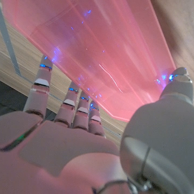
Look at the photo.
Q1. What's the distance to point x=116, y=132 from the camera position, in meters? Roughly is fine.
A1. 0.51 m

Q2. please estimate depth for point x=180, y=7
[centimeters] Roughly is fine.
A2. 11 cm

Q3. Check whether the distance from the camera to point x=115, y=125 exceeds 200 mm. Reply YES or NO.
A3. YES

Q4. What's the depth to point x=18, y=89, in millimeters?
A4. 622 mm

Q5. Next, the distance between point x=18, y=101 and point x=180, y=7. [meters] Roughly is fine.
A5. 0.80 m

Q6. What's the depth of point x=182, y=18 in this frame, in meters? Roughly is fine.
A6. 0.11 m

